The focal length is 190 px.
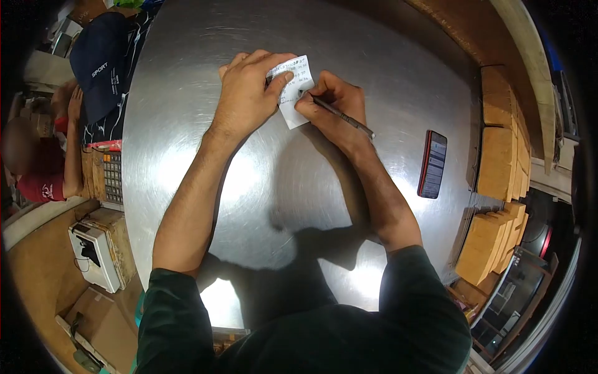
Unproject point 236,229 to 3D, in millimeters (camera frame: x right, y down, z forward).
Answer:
(-98, 71, 314)

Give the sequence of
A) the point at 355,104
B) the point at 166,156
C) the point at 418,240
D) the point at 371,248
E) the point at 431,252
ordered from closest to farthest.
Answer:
the point at 355,104 → the point at 166,156 → the point at 418,240 → the point at 371,248 → the point at 431,252

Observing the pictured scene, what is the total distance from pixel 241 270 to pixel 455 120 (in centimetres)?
64.2

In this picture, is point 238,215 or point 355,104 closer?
point 355,104

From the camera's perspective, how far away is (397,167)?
0.361 m

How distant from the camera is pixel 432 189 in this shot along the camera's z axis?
0.378 meters

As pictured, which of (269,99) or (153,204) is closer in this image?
(269,99)

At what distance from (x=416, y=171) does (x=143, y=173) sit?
548 mm

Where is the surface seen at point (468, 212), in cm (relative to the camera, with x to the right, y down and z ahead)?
(60.6, 8.3, 45.1)

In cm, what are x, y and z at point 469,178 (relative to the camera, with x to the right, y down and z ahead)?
(56.6, -3.1, 42.1)

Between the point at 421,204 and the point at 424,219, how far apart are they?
49 mm

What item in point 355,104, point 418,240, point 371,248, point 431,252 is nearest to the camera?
point 355,104

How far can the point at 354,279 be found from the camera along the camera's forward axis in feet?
1.298

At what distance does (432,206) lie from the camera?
0.406 metres

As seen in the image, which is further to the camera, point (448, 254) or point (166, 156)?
point (448, 254)

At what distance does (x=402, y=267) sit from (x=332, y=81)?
32.2 cm

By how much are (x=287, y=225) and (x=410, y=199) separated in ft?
0.958

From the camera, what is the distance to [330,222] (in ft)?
1.154

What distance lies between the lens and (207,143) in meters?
0.227

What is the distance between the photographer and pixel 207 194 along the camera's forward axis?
246mm

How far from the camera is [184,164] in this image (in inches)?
10.73

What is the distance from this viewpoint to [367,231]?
1.258ft

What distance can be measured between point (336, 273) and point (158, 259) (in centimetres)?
34.4
